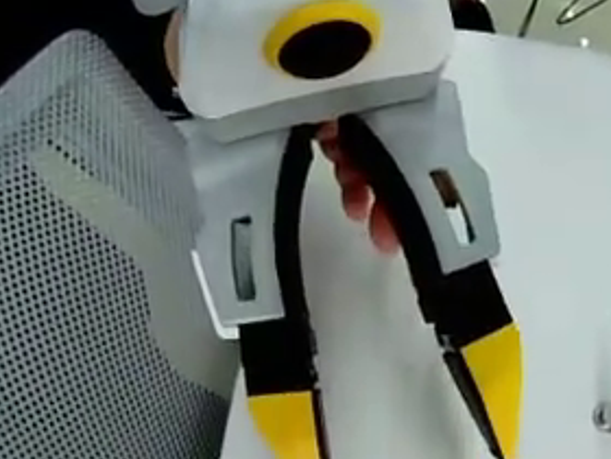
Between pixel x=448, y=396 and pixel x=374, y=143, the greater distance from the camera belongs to pixel x=448, y=396.
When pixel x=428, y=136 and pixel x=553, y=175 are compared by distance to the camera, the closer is pixel x=428, y=136.
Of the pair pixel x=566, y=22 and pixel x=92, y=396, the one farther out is pixel x=566, y=22.
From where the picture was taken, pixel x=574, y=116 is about 322 millimetres away.
